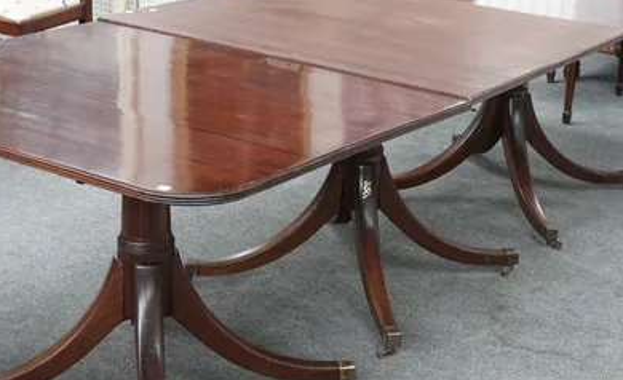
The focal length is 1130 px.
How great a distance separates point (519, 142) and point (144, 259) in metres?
1.56

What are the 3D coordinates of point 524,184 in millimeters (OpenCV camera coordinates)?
(627, -16, 3353)

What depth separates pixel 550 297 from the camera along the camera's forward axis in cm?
292

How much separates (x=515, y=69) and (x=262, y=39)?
57cm

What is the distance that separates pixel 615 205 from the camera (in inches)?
140

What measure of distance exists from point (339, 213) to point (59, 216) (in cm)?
87

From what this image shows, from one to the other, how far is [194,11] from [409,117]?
0.93 metres

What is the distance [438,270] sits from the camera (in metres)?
3.05

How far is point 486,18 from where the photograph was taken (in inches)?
111

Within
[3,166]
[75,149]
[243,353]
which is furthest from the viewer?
[3,166]

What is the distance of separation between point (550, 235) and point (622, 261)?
0.21m

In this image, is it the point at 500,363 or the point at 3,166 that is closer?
the point at 500,363

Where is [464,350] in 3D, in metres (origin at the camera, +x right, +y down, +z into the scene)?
(0.36, 0.37, 2.64)

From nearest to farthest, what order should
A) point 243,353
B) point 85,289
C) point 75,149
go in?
1. point 75,149
2. point 243,353
3. point 85,289

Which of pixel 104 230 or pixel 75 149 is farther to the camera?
pixel 104 230

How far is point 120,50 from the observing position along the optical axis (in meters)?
2.42

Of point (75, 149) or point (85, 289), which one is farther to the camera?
point (85, 289)

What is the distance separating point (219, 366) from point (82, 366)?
12.0 inches

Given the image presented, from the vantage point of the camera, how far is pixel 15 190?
11.5 ft

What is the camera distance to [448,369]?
2552 mm

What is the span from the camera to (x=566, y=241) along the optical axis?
3273 mm

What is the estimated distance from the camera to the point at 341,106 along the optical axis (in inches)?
82.5

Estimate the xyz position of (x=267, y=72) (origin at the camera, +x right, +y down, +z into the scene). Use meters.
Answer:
(-0.09, -0.24, 2.31)
